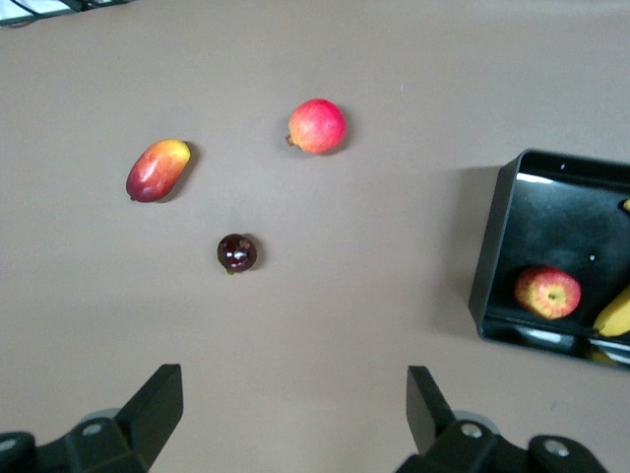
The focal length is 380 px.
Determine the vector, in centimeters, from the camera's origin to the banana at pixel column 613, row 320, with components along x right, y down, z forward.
(40.0, 10.8, 51.2)
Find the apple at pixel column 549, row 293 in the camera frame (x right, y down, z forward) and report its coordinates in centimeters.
(30.2, 6.8, 49.4)
